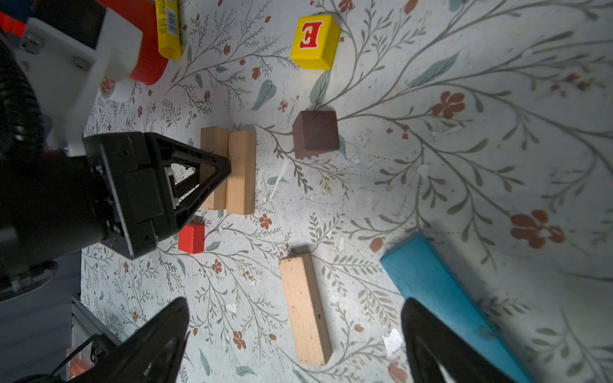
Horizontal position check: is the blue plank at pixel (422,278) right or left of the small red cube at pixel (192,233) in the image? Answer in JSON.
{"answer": "right"}

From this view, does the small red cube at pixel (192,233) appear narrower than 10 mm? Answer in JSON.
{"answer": false}

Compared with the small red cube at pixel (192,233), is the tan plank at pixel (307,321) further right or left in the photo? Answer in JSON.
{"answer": "right"}

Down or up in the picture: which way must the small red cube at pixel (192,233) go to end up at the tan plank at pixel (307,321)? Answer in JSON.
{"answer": "down"}

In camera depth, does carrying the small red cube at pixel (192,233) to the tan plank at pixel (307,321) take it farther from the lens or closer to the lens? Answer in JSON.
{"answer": "closer"}

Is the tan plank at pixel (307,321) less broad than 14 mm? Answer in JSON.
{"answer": false}

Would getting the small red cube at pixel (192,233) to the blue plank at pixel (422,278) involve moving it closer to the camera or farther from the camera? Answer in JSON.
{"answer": "closer"}

